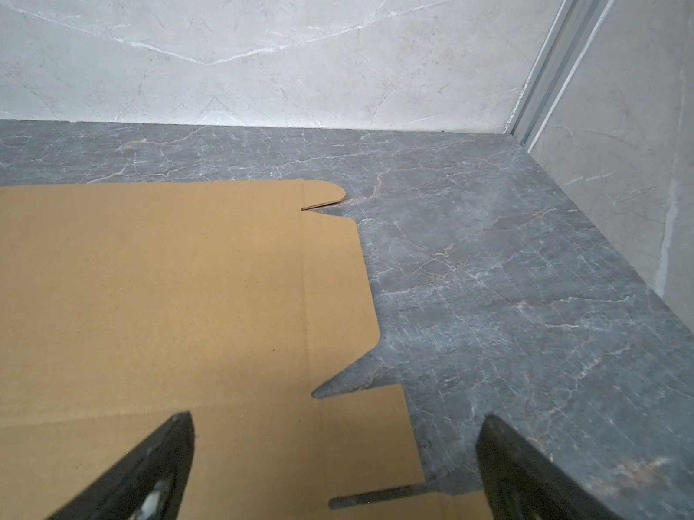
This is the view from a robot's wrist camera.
1. Depth reading at the cardboard at pixel 142,315 in centimeters?
20 cm.
2. So how far away from us is the surface at 342,301 in this picture in centimeters?
22 cm.
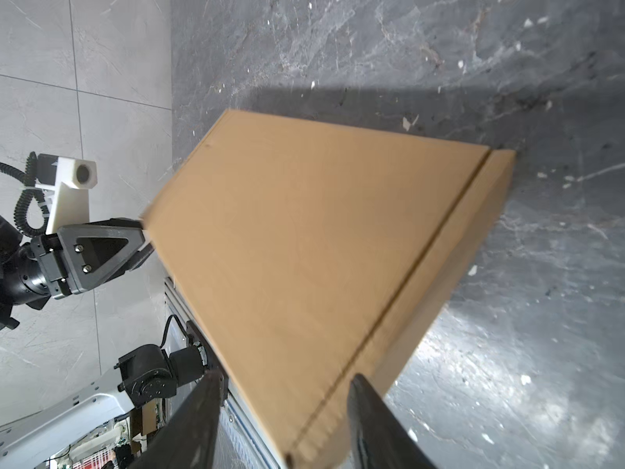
3. Depth reading at the surface at 134,39 in centimeters?
56 cm.
4. So how far away from us is the surface at 190,71 in this picture in centimeters?
48 cm.
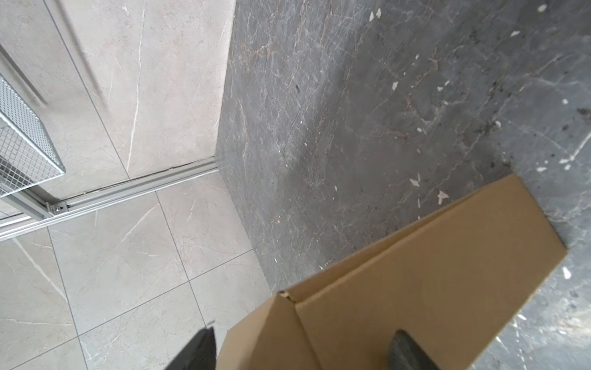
5. Depth reading at the surface at 57,205 in centimeters?
68 cm.
6. So how far away from us is the surface at 498,121 in this picture in centimeters?
16 cm.
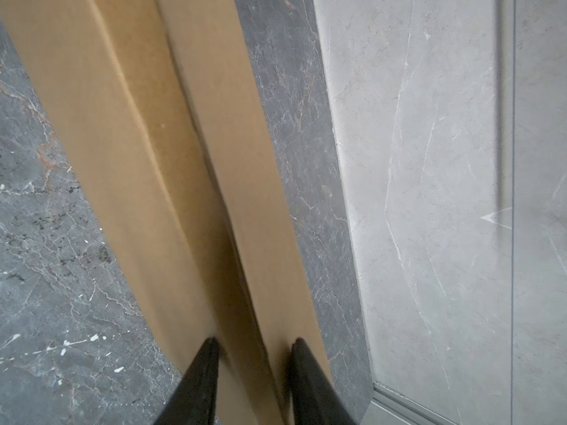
7. Depth reading at the surface at 119,345 in centimeters?
19 cm.
8. So how far away from us is the surface at 304,88 in this picture in centimeters?
38 cm.
